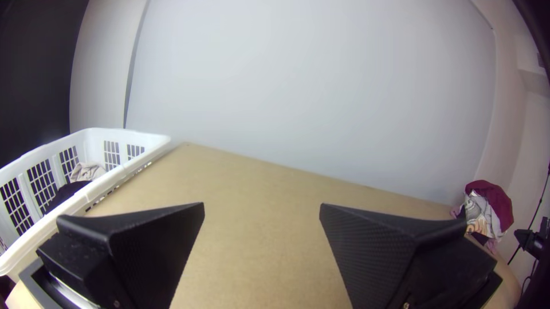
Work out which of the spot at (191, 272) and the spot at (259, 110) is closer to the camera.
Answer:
Of the spot at (191, 272) and the spot at (259, 110), nearest the camera position is the spot at (191, 272).
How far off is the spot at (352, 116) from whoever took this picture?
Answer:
From the viewpoint of this photo, the spot at (352, 116) is 61.9 cm away.
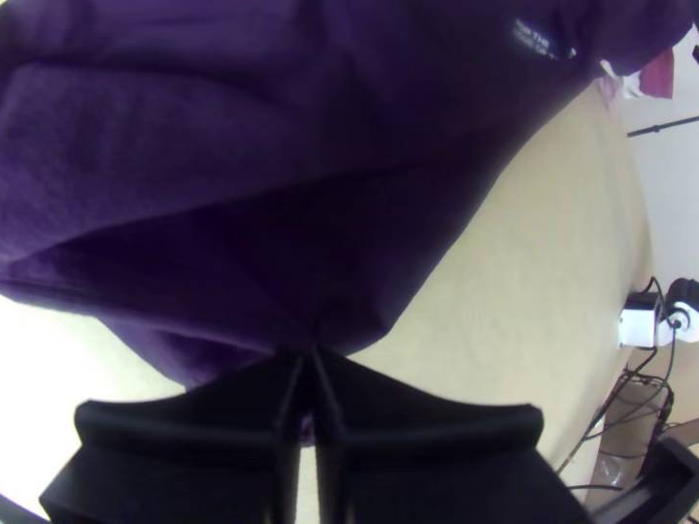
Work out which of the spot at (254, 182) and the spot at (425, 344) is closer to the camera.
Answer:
Of the spot at (254, 182) and the spot at (425, 344), nearest the camera position is the spot at (254, 182).
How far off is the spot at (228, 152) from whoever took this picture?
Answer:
From the viewpoint of this photo, the spot at (228, 152) is 14.1 cm away.
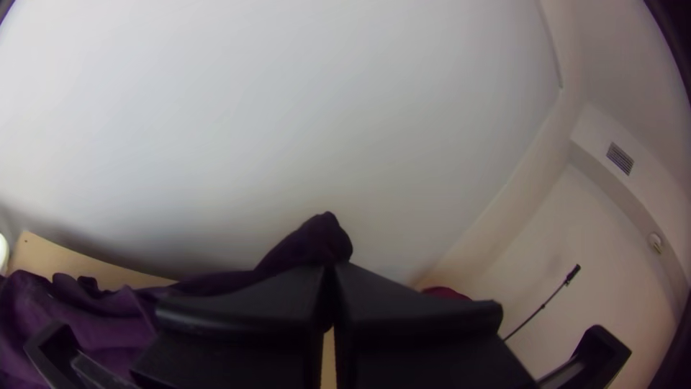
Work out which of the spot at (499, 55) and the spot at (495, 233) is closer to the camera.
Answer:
Of the spot at (499, 55) and the spot at (495, 233), nearest the camera position is the spot at (499, 55).
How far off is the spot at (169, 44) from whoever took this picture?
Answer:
From the viewpoint of this photo, the spot at (169, 44) is 28.8 cm away.
